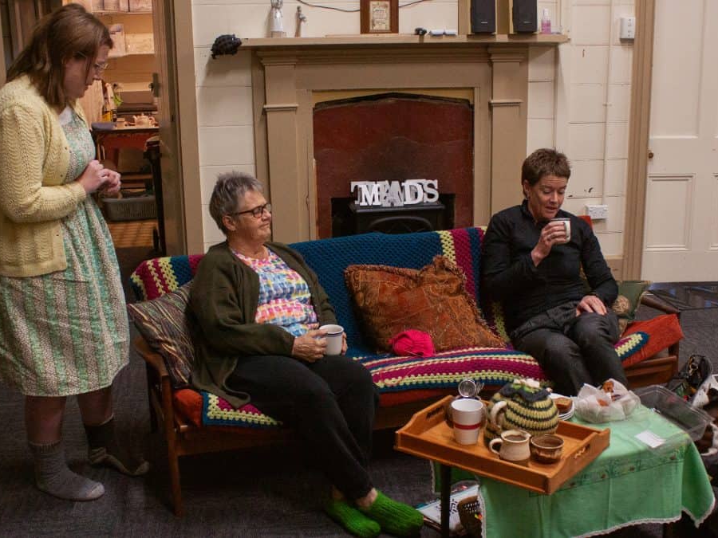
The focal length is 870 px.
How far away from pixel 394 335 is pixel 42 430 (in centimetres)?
119

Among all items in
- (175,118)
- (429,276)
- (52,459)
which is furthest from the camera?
(175,118)

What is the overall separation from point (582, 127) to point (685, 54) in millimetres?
763

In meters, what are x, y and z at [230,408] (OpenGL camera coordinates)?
(-0.37, -0.40, -2.52)

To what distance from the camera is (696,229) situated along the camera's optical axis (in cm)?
507

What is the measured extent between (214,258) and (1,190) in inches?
25.4

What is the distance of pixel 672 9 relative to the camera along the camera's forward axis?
4.77 m

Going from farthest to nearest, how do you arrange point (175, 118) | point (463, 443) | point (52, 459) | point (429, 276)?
1. point (175, 118)
2. point (429, 276)
3. point (52, 459)
4. point (463, 443)

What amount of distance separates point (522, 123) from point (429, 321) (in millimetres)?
1875

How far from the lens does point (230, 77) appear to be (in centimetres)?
430

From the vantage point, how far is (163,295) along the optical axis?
278 centimetres

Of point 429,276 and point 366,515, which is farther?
point 429,276

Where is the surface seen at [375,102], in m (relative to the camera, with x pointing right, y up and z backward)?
(0.08, 0.86, -4.50)

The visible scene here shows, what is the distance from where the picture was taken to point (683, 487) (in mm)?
2258

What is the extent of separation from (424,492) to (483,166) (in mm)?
2337

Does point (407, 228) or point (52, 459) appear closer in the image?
point (52, 459)

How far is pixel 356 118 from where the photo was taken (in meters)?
4.50

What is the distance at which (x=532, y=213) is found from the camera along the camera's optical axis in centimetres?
318

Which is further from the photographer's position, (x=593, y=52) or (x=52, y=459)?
(x=593, y=52)

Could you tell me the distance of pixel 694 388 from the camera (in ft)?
9.96

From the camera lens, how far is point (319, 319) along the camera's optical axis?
9.35ft

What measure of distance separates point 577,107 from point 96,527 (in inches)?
129

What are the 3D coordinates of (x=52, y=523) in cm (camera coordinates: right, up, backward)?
(-90, -74, -255)
